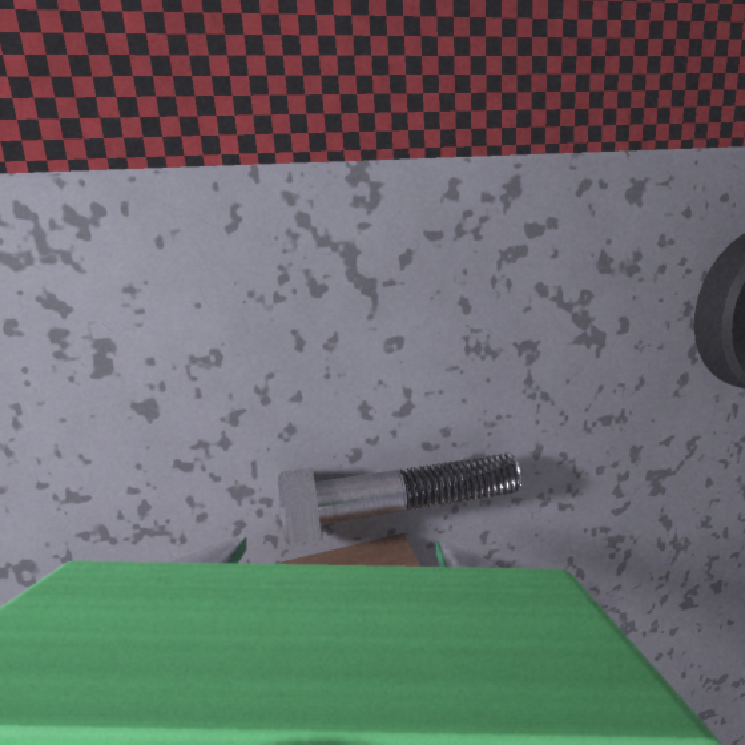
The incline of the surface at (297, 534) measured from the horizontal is 0°.
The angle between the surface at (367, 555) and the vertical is 0°.
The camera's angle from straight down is 18°.
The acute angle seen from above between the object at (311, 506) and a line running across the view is 4°.
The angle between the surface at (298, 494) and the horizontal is 60°.
